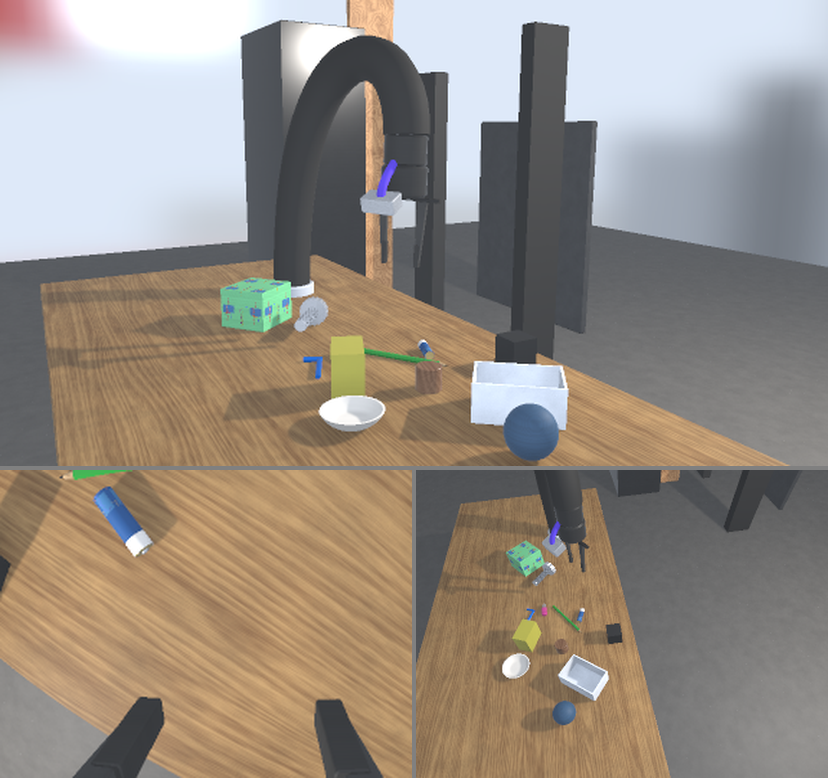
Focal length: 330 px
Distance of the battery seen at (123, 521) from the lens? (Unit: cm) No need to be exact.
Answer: Seen from the camera, the battery seen at (123, 521) lies at a depth of 20 centimetres.
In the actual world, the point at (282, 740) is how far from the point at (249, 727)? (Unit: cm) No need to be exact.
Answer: distance from the point at (282, 740) to the point at (249, 727) is roughly 3 centimetres
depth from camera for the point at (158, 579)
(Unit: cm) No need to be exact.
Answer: Relative to the camera, the point at (158, 579) sits at a depth of 22 centimetres.
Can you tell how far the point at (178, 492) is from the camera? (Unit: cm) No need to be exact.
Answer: The scene depth at the point at (178, 492) is 20 centimetres.
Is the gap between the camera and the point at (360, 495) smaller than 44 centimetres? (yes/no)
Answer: yes
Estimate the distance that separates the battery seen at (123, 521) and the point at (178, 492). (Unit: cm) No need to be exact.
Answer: The vector from the battery seen at (123, 521) to the point at (178, 492) has a length of 4 centimetres.
